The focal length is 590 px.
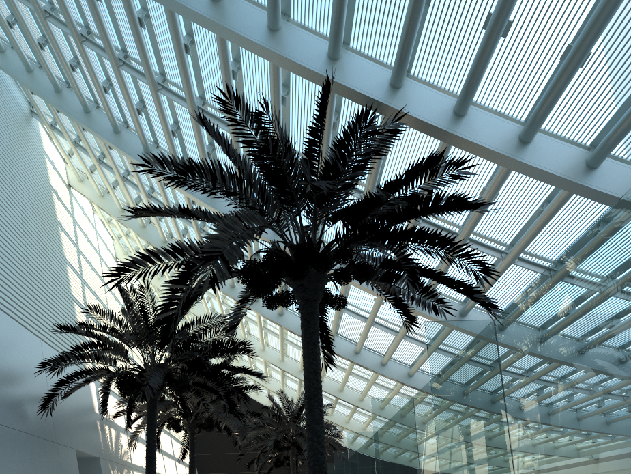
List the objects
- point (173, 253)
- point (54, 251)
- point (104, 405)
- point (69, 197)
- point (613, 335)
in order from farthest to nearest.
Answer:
point (69, 197)
point (54, 251)
point (104, 405)
point (173, 253)
point (613, 335)

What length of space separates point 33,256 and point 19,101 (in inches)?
218

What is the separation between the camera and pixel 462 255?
7.87 meters

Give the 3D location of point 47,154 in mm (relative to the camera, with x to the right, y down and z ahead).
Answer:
(-8580, -2559, 19856)

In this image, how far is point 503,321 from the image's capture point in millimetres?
4071

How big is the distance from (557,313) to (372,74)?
20.1 feet

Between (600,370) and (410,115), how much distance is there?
6.17 metres

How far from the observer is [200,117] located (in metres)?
7.93

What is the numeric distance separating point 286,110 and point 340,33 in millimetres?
2820

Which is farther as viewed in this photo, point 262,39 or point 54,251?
point 54,251

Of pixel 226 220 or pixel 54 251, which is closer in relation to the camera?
pixel 226 220

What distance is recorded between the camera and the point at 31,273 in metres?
14.7

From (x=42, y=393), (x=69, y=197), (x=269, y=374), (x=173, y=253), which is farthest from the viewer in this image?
(x=269, y=374)

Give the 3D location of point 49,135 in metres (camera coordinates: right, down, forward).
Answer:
(-8.87, -3.29, 20.81)

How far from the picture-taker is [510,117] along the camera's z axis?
343 inches

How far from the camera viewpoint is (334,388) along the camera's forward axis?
24901mm

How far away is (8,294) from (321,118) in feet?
28.3

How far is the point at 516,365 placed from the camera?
3817 mm

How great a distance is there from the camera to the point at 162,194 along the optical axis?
17.0 metres

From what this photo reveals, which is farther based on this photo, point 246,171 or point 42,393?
point 42,393

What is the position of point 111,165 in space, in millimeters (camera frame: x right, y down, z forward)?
(-5870, -1993, 17795)

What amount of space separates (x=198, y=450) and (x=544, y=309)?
3536 centimetres

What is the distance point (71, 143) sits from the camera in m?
18.8
